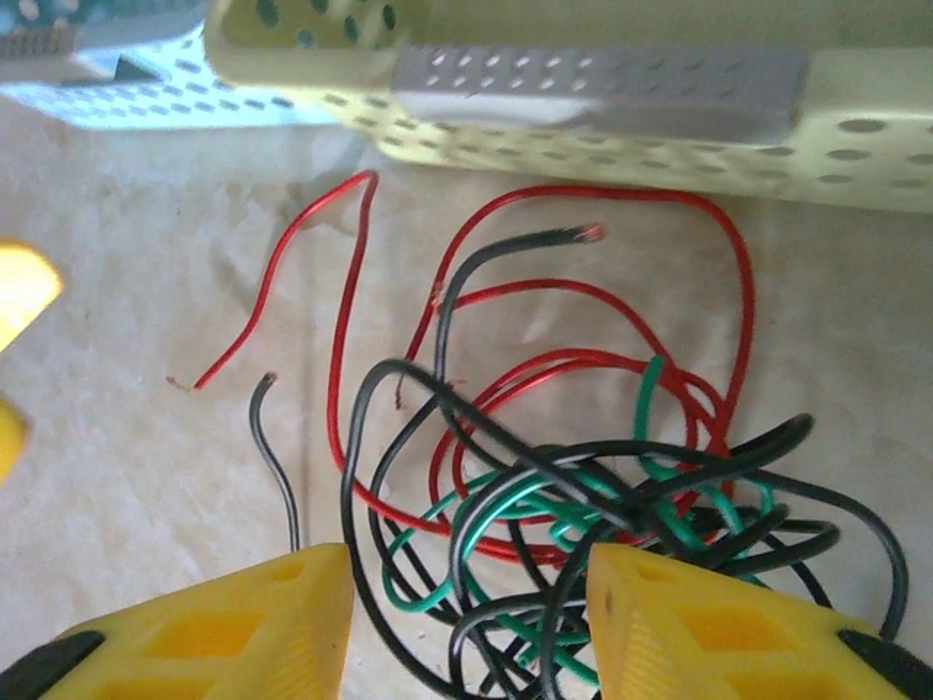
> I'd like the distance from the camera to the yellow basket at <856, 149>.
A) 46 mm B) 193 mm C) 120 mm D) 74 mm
C)
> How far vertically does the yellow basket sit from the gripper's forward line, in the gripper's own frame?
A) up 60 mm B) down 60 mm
A)
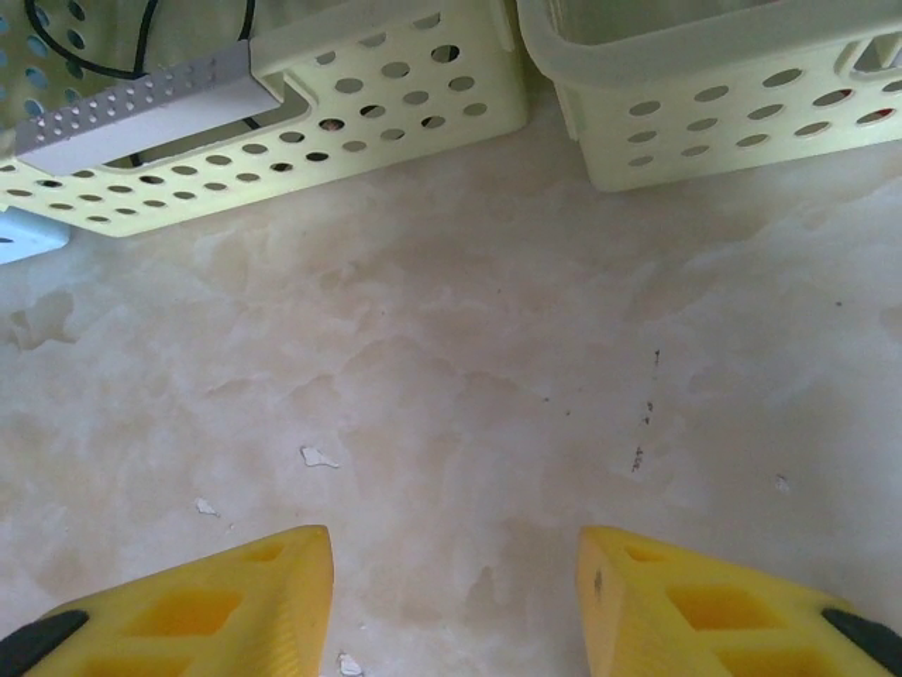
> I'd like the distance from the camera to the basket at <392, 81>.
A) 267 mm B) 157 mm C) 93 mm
B)
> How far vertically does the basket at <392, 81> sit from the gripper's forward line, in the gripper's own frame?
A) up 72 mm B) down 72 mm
A)
